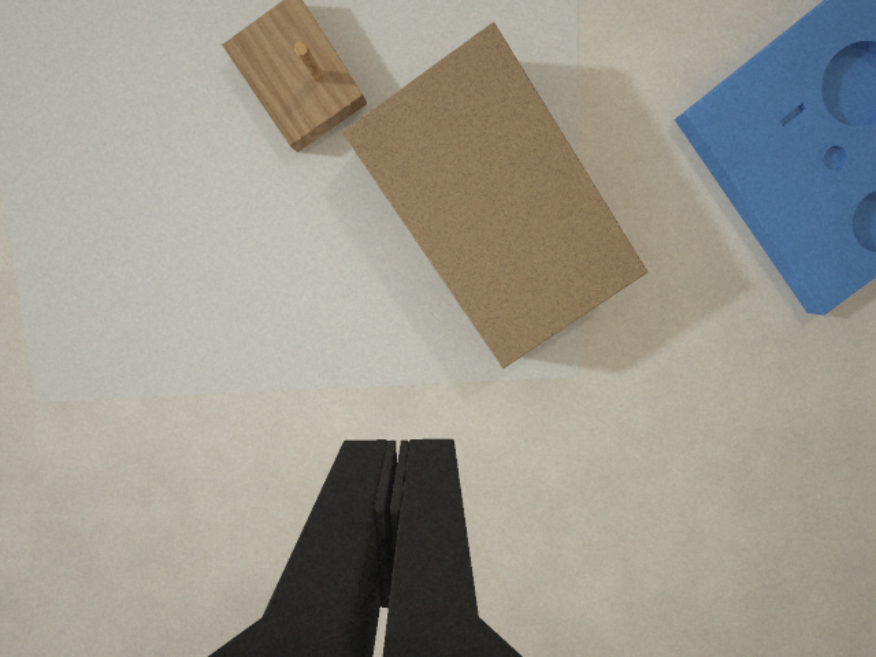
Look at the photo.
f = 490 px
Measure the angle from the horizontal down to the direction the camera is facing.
82 degrees

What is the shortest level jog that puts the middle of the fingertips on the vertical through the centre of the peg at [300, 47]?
7in

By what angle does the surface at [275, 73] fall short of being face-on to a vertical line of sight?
0 degrees

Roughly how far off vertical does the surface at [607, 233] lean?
90 degrees

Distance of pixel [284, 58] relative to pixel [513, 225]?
7in

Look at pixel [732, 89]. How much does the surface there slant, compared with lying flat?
1 degree

